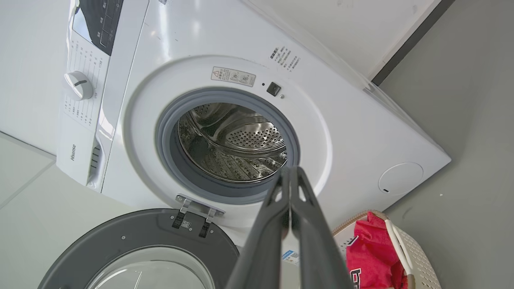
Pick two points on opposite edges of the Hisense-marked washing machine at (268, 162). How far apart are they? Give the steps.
True span ≈ 98.8 cm
Edge pixels: (57, 161), (446, 164)
Span in pixels = sqrt((446 - 57)^2 + (164 - 161)^2) = 389 px
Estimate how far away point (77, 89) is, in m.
0.42
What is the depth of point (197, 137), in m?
0.89
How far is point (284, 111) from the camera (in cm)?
47.6
